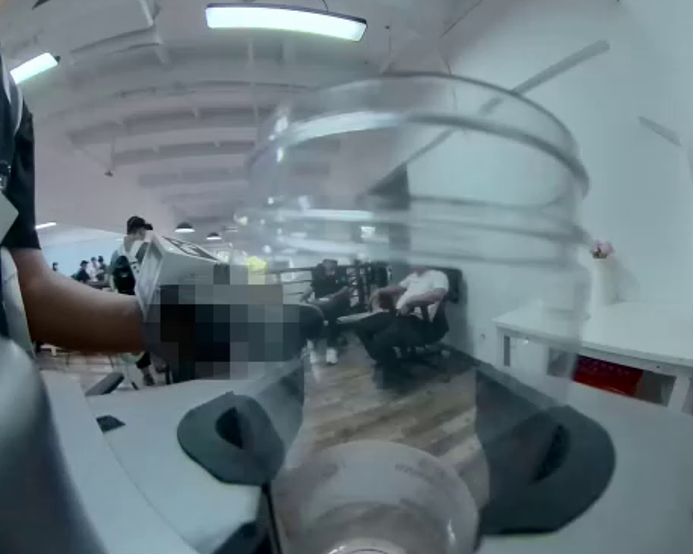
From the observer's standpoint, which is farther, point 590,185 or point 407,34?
point 407,34

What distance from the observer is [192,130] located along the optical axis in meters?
3.32

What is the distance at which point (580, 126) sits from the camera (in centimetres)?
65.9

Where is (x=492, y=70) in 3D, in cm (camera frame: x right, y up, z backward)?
(98.4, 145.9, -101.1)

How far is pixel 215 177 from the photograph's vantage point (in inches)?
186.25

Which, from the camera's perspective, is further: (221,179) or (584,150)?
(221,179)

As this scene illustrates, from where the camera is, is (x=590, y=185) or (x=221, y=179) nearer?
(x=590, y=185)

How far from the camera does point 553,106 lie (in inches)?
30.02

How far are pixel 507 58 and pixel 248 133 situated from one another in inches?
163.18

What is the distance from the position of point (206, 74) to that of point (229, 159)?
97.57 inches

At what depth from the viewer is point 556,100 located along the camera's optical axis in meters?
0.73

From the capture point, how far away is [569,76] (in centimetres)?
59.2

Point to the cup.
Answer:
(386,494)

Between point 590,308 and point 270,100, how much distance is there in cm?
415.5

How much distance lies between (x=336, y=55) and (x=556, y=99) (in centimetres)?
243.4

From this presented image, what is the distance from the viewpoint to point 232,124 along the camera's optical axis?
331.8 centimetres

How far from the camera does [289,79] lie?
86.34 inches

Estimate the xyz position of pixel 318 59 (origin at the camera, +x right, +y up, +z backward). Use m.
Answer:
(-0.453, 2.533, -2.040)
